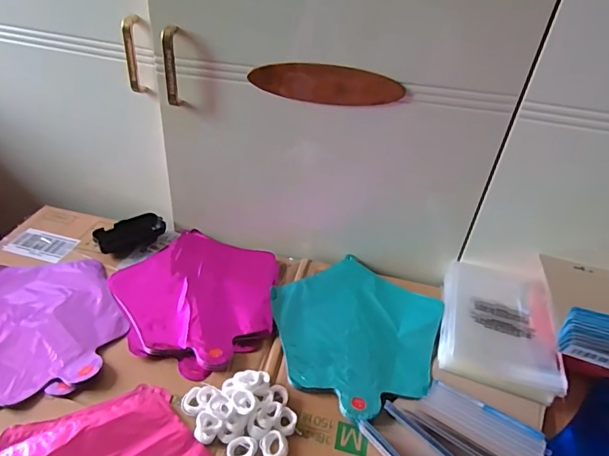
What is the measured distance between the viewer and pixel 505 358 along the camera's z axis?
587 millimetres

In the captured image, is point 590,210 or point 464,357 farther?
point 590,210

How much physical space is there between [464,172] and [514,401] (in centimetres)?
33.4

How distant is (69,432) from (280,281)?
34.0 centimetres

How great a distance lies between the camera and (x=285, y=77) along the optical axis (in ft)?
1.918

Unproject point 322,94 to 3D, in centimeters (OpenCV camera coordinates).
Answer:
(2.3, -17.3, 58.9)

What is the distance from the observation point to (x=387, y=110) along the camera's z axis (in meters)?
0.716

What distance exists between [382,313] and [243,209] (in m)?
0.261

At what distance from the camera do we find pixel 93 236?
700mm

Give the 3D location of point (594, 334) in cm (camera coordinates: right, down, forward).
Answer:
(31.4, 11.5, 51.7)

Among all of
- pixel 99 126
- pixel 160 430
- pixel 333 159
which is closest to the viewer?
pixel 160 430

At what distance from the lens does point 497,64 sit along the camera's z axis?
755mm

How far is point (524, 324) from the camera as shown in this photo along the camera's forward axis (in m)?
0.617

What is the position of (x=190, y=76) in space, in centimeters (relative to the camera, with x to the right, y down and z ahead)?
(-15.5, -20.6, 60.4)

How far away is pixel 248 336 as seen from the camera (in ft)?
1.912

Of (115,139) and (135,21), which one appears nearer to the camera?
(135,21)

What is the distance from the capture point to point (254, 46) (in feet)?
2.178

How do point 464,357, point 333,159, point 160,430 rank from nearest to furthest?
1. point 160,430
2. point 464,357
3. point 333,159

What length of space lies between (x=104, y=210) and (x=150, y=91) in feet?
1.741

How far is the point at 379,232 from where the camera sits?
747 millimetres

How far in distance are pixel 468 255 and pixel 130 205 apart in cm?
80.5

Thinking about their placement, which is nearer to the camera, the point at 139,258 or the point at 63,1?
the point at 139,258

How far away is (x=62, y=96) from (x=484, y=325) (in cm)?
93.1
